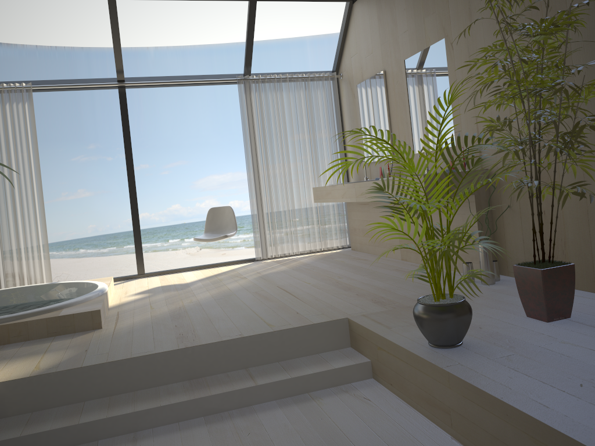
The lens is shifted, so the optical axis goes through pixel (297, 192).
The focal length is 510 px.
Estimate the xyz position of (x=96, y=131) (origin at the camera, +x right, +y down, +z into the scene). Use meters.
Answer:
(-5.84, -1.77, 14.98)

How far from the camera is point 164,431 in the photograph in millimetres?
2331

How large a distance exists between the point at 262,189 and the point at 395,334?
3451 millimetres

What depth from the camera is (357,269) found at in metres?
4.62

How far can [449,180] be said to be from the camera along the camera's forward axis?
2195 mm

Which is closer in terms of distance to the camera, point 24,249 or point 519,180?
point 519,180

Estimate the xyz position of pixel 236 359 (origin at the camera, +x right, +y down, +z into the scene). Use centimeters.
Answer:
(-33, 90, 277)

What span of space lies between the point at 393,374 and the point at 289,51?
48.0 ft

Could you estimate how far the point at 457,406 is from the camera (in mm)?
1961

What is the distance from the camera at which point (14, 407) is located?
246 cm

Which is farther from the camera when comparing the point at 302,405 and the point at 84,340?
the point at 84,340

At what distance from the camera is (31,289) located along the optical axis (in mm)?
4596

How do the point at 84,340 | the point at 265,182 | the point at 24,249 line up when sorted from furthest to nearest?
the point at 265,182
the point at 24,249
the point at 84,340

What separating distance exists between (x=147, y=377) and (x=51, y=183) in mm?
13256

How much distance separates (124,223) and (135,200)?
10.3 m

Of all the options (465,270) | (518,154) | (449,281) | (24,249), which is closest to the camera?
(449,281)

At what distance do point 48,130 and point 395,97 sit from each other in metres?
12.4

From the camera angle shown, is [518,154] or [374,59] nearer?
[518,154]

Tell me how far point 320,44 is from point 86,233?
355 inches

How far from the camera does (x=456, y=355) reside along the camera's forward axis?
217cm

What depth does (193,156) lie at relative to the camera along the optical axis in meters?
15.8

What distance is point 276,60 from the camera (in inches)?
633

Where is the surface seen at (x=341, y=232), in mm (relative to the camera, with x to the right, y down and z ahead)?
(521, 473, 6105)
